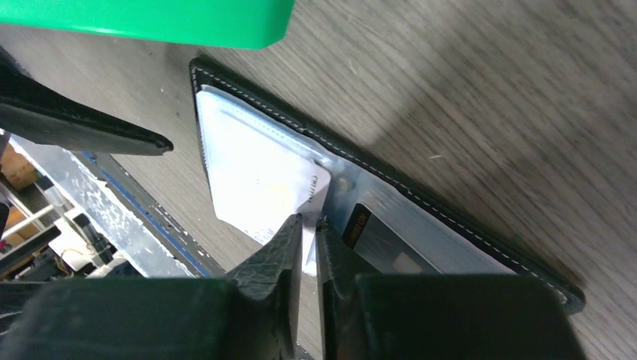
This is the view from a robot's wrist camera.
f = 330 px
Relative to the jaws, the side-to-side position of the white card located at column 264, row 184 is 0.019 metres left.
The distance separating the dark card located at column 379, row 241 from the fingertips is 0.044 metres.
